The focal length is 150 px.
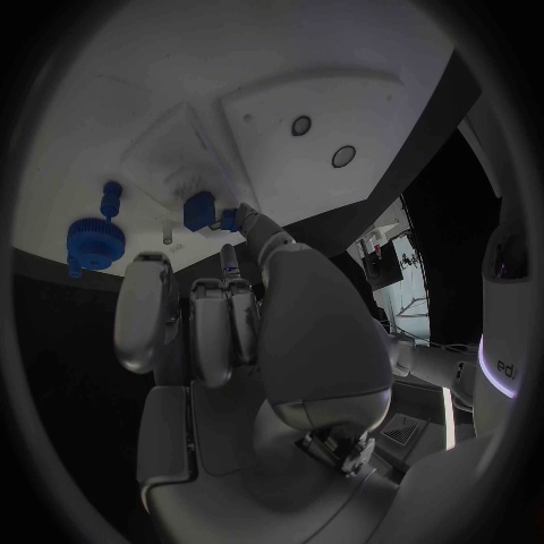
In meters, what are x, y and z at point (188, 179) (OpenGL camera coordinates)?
(-0.053, 0.049, -0.086)

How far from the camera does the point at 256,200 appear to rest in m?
0.136

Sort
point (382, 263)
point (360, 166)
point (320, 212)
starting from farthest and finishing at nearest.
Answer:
point (382, 263) > point (320, 212) > point (360, 166)

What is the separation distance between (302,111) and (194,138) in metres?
0.060

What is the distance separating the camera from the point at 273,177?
114 millimetres

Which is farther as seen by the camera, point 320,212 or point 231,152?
point 320,212

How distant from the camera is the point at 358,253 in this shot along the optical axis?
1.498 metres

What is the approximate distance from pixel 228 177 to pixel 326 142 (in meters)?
0.074

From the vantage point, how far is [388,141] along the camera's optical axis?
94mm

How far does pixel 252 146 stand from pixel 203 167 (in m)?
0.033

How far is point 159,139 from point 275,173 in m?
0.084

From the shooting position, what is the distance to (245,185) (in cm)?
11.4

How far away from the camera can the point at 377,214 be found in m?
0.280

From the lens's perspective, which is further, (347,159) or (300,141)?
(347,159)

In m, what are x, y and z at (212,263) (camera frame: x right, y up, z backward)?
(-0.098, 0.012, -0.259)

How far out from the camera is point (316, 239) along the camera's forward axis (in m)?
0.322

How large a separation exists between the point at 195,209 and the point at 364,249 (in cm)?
177.3

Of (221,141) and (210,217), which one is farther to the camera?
(210,217)

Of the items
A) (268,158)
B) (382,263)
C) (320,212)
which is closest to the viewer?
(268,158)

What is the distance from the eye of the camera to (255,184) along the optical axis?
0.378ft

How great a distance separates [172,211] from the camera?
0.106 metres

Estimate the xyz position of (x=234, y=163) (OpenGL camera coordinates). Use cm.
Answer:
(-2.3, 5.9, -9.2)

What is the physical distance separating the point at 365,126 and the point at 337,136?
2.4 centimetres
